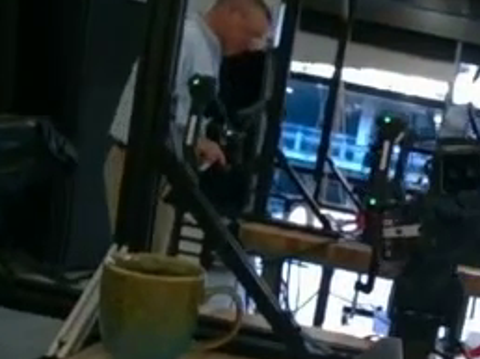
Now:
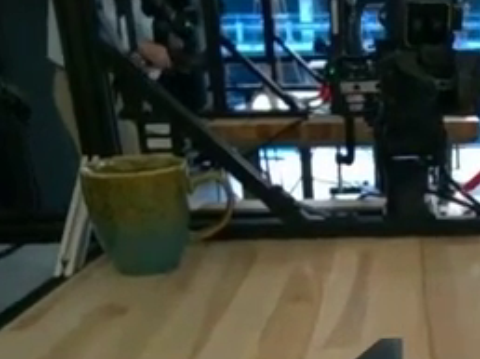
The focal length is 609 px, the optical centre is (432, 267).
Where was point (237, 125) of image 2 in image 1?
[269, 233]
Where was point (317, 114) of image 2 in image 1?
[347, 239]
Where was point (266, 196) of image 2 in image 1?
[275, 320]
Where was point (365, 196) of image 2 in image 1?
[373, 331]
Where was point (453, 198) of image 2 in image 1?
out of view
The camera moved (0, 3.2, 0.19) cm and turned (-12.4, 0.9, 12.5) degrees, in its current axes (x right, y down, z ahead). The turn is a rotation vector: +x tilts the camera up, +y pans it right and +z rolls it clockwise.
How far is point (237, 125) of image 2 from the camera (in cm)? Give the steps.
In image 1: (269, 233)
Lens distortion: small
Corrected for the turn = (269, 233) rotated by (12.4, -0.9, -12.5) degrees = (235, 137)
Shift in y = 137 − 125 = 12 px
Pixels from centre = 137 − 267 = -130 px
Depth = (focal length × move down − pixels from centre × move ahead) / shift = (609 × 3.2 − (-130) × 0.19) / 12 = (1948.8 − (-24.7)) / 12 = 1973.5 / 12 = 164.5 cm
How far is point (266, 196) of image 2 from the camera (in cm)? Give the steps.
In image 1: (275, 320)
Lens distortion: small
Corrected for the turn = (275, 320) rotated by (12.4, -0.9, -12.5) degrees = (266, 223)
Shift in y = 223 − 196 = 27 px
Pixels from centre = 223 − 267 = -44 px
Depth = (focal length × move down − pixels from centre × move ahead) / shift = (609 × 3.2 − (-44) × 0.19) / 27 = (1948.8 − (-8.36)) / 27 = 1957.16 / 27 = 72.5 cm
